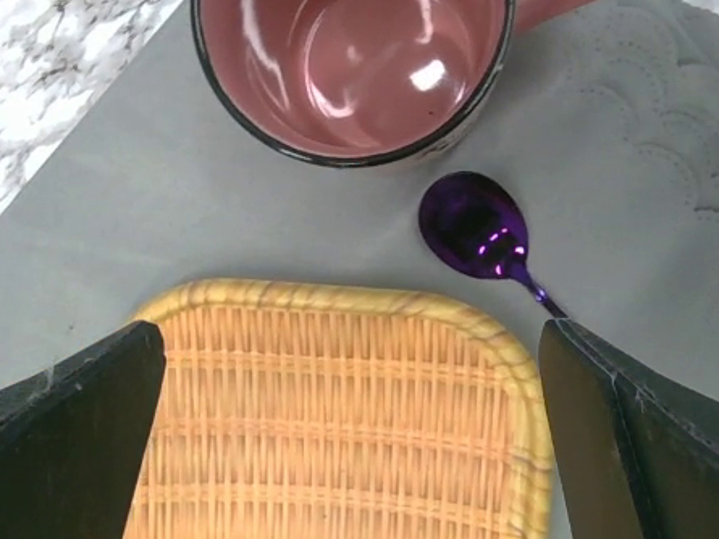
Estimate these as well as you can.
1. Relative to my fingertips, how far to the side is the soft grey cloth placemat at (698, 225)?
5.5 in to the right.
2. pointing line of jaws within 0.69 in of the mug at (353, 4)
No.
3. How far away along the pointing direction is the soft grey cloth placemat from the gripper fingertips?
~4.4 in.
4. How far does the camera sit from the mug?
~11.5 in.
